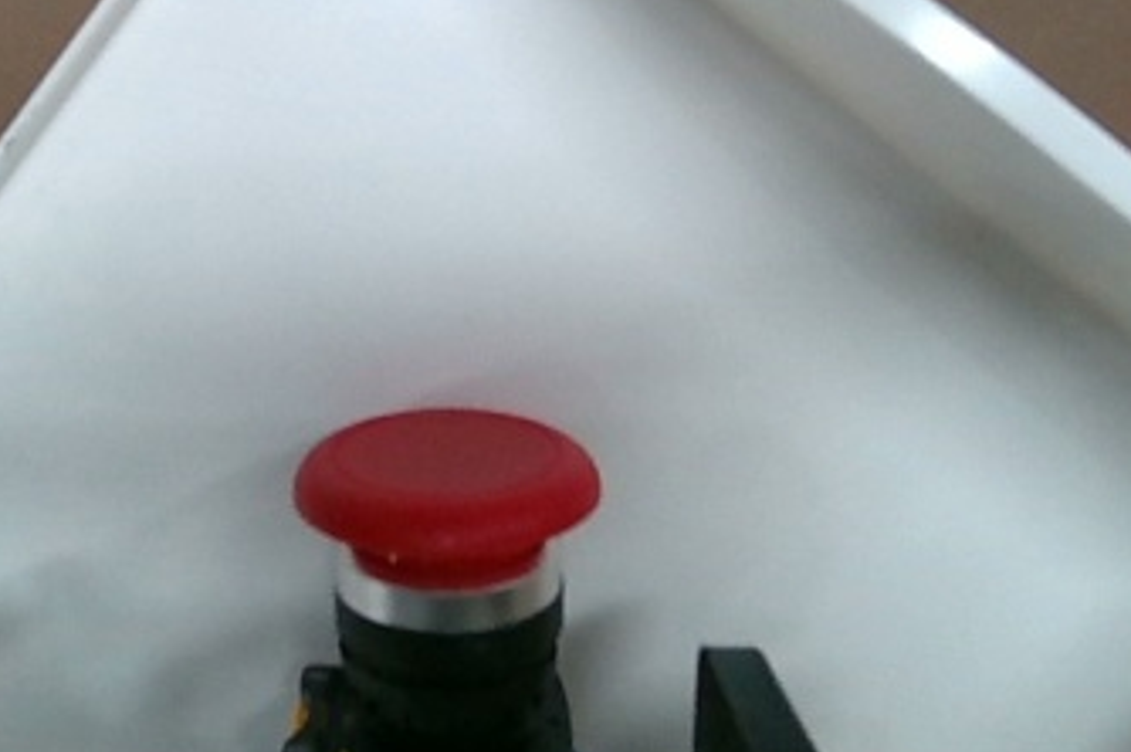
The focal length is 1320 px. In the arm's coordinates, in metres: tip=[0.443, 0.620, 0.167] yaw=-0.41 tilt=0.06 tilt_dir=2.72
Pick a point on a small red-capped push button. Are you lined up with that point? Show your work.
Small red-capped push button: pixel (445, 496)
Going straight down, the gripper lands at: (338, 657)
Error right in the image ≈ 0.014 m
Error up in the image ≈ 0.023 m
Image right, in the arm's axes = (cos(yaw), sin(yaw)) = (cos(-0.41), sin(-0.41)) = (0.917, -0.399)
Image up, in the arm's axes = (-sin(yaw), cos(yaw)) = (0.399, 0.917)
Move = error right × image right + error up × image up = 0.014 × (0.917, -0.399) + 0.023 × (0.399, 0.917) = (0.022, 0.016) m
Target = tip + move = (0.443, 0.620) + (0.022, 0.016) = (0.465, 0.636) m
Length of the move = √(0.022² + 0.016²) = 0.027 m
Lined up (within 0.02 m)? 0.027 ≥ 0.02, so no
